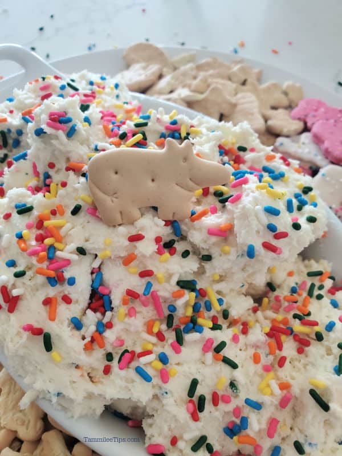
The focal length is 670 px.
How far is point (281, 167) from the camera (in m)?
0.262
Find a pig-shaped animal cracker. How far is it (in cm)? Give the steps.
Location: (149, 180)
Endpoints: (90, 188), (229, 171)
Size in pixels = √((229 - 90)² + (188 - 171)²) = 140 px
Real size ≈ 4.7 cm
Distance from the camera = focal length · real size / size in pixels = 670 · 4.7 / 140 = 22.5 cm
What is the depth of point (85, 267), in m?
0.225
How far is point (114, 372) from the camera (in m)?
0.220
